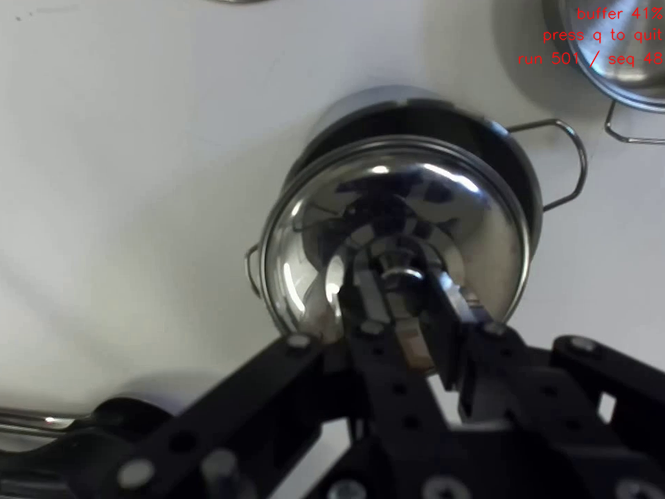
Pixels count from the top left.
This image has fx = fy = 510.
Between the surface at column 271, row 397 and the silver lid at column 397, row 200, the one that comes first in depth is the surface at column 271, row 397.
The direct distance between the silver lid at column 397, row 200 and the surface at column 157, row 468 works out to 5 inches.
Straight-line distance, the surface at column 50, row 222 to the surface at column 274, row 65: 6 inches.
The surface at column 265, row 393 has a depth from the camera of 4 inches.
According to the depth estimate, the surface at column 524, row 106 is 10 inches from the camera.
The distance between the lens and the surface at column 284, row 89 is 9 inches.
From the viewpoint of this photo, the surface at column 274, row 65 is 9 inches away.
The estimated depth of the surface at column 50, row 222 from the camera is 11 inches.
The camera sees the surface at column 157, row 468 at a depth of 3 inches.
